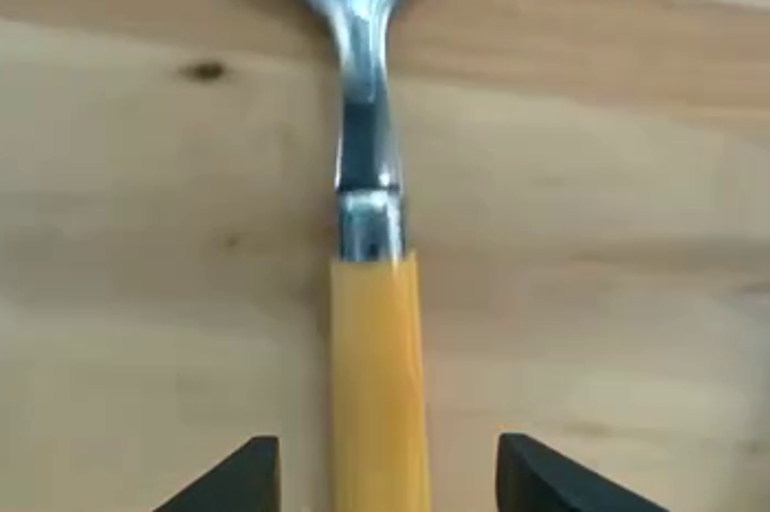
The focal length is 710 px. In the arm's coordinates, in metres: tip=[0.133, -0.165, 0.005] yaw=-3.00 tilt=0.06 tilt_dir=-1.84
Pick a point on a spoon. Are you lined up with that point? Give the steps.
Spoon: pixel (377, 409)
Going straight down, the gripper lands at: (392, 432)
Offset right in the picture: about -0.003 m
Offset up in the picture: about 0.003 m
Picture right, in the arm's axes = (cos(yaw), sin(yaw)) = (cos(-3.00), sin(-3.00)) = (-0.990, -0.141)
Picture up, in the arm's axes = (-sin(yaw), cos(yaw)) = (0.141, -0.990)
Move = offset right * picture right + offset up * picture up = -0.003 * (-0.990, -0.141) + 0.003 * (0.141, -0.990) = (0.003, -0.003) m
Goal = tip + move = (0.133, -0.165) + (0.003, -0.003) = (0.136, -0.168) m
Length of the move = sqrt(0.003^2 + (-0.003)^2) = 0.004 m
Lined up (within 0.02 m)? 0.004 < 0.02, so yes
